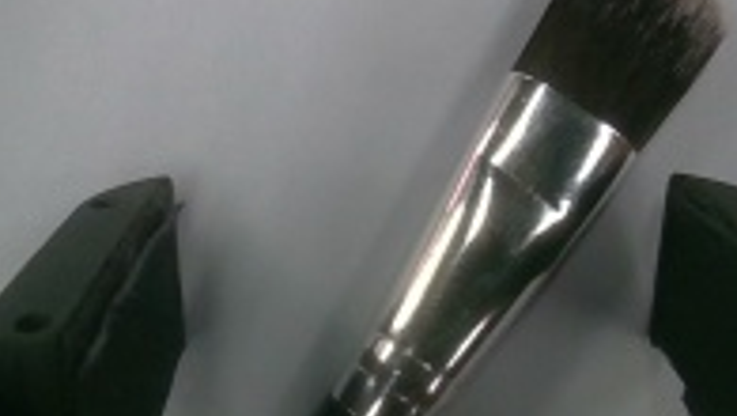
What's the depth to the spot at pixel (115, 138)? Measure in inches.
4.1

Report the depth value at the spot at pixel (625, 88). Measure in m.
0.101

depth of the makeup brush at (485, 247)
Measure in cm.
9.9

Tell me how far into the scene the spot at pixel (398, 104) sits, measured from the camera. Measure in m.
0.108

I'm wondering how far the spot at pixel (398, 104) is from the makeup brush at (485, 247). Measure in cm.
2.3

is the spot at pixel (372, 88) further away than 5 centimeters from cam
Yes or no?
yes

